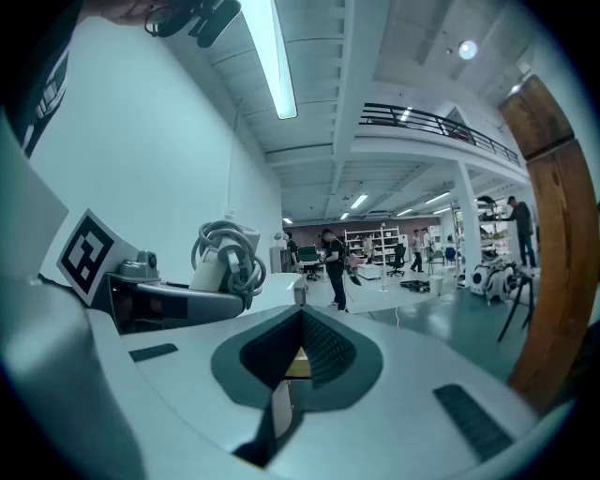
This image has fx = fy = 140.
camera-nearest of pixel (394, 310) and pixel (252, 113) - Pixel (252, 113).
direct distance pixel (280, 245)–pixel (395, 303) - 238 centimetres.
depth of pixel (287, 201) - 388 centimetres.
